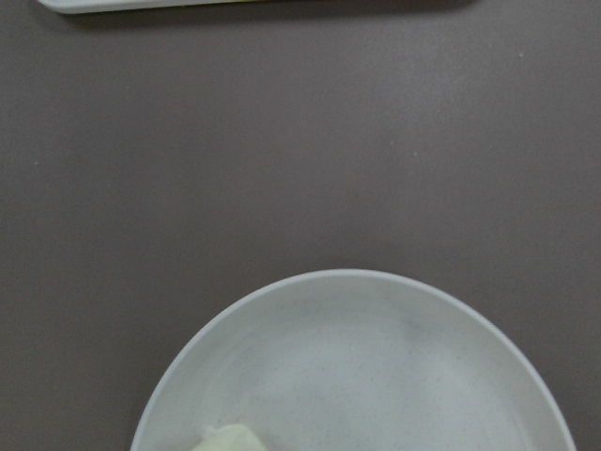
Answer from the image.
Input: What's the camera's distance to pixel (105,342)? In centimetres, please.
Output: It's 23.4 centimetres away.
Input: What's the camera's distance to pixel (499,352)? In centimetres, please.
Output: It's 20.3 centimetres away.
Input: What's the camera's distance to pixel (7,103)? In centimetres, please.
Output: It's 27.1 centimetres away.
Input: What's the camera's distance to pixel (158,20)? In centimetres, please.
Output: It's 27.7 centimetres away.
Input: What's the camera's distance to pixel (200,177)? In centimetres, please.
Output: It's 25.2 centimetres away.
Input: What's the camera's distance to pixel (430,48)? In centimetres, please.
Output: It's 26.1 centimetres away.
